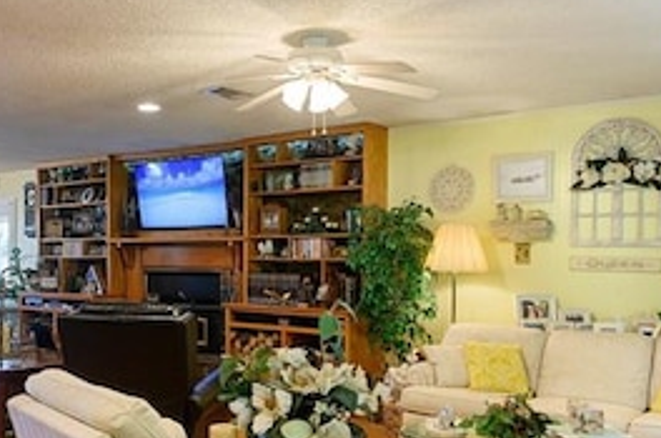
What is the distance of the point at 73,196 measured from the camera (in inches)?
335

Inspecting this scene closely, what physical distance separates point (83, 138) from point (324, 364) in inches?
217

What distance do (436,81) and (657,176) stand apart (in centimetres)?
179

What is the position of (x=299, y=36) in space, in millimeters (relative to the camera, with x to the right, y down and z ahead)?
(-171, -892, 3699)

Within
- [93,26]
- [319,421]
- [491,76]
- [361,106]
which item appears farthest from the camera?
[361,106]

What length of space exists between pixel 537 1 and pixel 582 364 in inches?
96.3

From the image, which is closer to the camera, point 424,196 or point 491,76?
point 491,76

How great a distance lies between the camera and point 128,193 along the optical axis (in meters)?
8.02

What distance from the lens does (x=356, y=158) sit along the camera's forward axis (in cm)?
645

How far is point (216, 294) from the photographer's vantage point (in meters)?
7.24

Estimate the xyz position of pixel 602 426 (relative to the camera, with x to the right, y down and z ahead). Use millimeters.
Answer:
(1337, 1048, 3828)

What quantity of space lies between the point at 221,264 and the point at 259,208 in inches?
28.0

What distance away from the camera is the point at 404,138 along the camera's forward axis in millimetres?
6475

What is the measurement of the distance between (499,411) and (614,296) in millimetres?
2412

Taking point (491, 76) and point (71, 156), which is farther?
point (71, 156)

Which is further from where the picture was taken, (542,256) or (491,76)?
(542,256)

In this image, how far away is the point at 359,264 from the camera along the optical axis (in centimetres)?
589

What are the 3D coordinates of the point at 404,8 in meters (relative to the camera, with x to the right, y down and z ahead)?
(0.31, -0.92, 3.38)

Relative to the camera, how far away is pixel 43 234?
8.70 metres

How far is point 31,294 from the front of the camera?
847 centimetres

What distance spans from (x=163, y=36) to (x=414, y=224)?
2.85 metres

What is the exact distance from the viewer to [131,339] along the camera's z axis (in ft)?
15.0

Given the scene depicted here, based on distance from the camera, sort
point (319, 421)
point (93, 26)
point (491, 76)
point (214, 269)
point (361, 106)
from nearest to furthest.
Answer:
point (319, 421), point (93, 26), point (491, 76), point (361, 106), point (214, 269)
